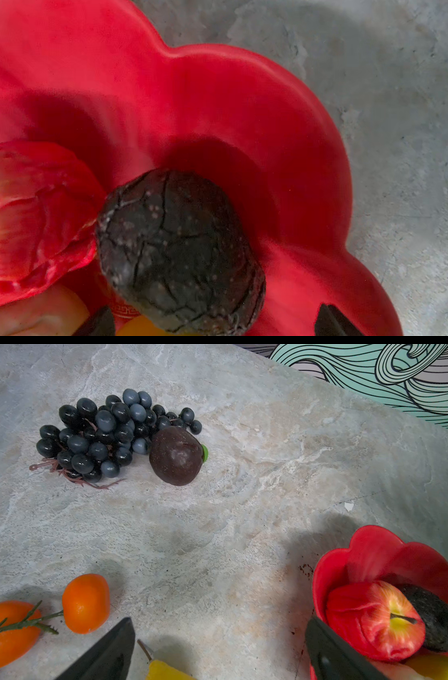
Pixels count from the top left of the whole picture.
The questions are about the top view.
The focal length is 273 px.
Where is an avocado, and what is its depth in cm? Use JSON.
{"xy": [176, 254], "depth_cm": 9.7}
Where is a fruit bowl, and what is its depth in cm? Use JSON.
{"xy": [67, 32], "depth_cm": 10.4}
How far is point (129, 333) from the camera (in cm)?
12.2
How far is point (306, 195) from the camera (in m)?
0.101
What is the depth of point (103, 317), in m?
0.083
